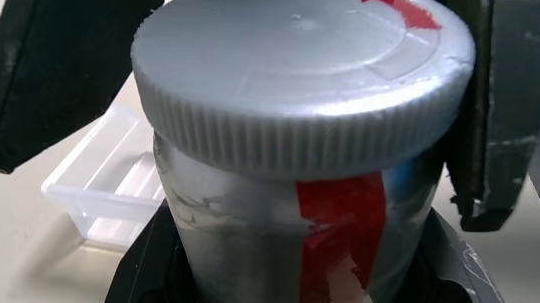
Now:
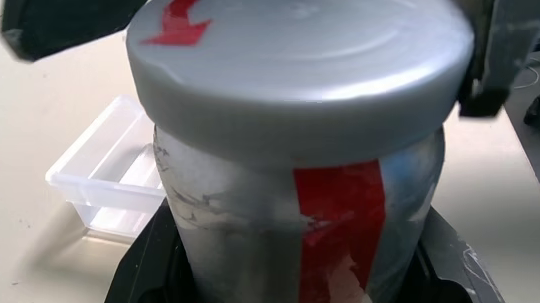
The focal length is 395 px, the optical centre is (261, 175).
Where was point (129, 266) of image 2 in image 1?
on the gripper
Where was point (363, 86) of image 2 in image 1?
moved
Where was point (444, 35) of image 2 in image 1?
moved
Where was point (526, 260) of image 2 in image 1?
[520, 265]
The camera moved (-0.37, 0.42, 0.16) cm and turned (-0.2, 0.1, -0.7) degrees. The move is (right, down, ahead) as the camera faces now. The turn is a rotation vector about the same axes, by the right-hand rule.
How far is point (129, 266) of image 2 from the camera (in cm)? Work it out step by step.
In image 1: it moves with the camera, so can't triangulate
Depth by eye ~ 8.6 cm
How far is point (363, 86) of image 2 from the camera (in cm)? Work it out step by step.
In image 1: it moved, so can't triangulate
Depth by eye ~ 5.1 cm
